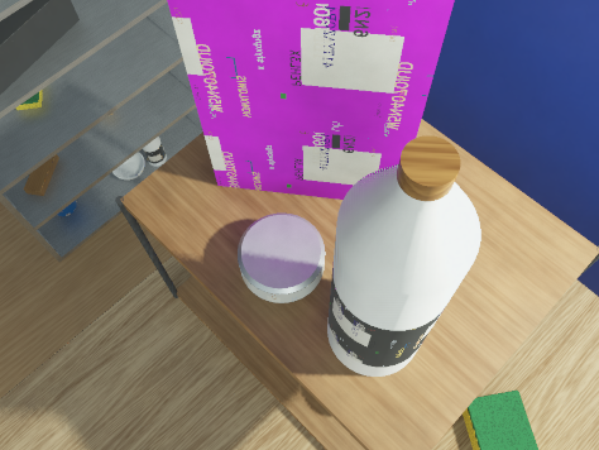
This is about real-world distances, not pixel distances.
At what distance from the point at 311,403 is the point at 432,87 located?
0.724 metres

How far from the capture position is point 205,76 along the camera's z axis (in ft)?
1.621

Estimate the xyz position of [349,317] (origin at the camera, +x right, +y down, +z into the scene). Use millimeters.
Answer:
(36, 68, 454)

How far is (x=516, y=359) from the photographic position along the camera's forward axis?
2.941ft

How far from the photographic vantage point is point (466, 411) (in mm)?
840

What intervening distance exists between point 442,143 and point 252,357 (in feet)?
2.064

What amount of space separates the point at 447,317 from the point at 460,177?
6.19 inches

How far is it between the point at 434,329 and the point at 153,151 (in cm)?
123.1

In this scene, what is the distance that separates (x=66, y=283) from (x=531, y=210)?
1291mm

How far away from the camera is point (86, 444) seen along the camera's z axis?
85.3 centimetres

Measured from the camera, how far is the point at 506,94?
3.694 feet

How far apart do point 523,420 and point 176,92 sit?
117.5cm

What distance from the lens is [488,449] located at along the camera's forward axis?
807 millimetres

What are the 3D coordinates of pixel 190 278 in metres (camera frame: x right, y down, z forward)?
(-0.167, 0.082, 0.937)

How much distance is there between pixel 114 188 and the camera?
1704 mm

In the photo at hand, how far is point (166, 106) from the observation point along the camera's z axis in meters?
1.596

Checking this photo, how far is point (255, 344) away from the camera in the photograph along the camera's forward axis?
2.927ft

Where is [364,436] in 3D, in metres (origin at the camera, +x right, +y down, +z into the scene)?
(0.058, 0.188, 0.552)
